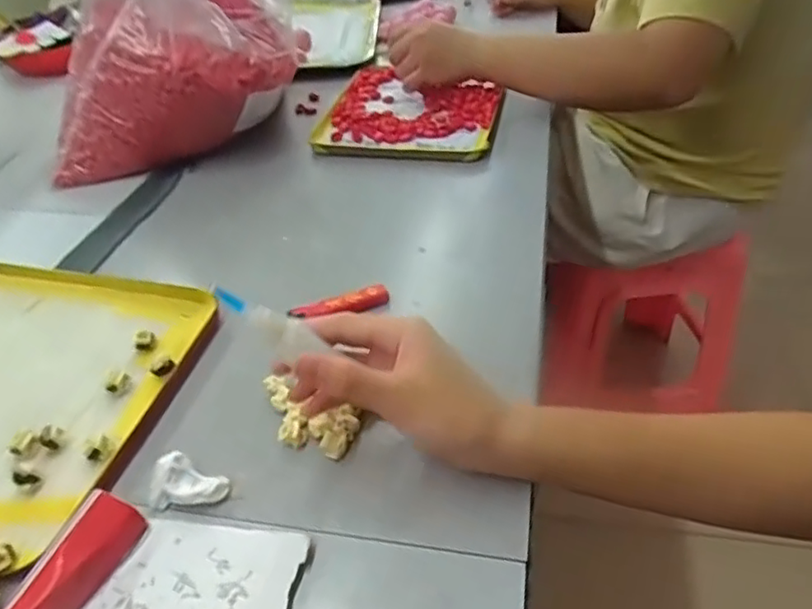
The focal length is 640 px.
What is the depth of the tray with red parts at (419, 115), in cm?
77.8
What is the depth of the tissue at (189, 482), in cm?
37.5
